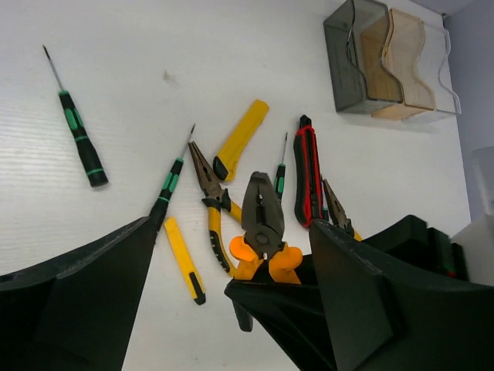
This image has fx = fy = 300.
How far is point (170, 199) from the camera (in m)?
0.323
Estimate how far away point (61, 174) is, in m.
0.285
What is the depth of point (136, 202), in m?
0.314
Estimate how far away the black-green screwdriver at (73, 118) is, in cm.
29.6
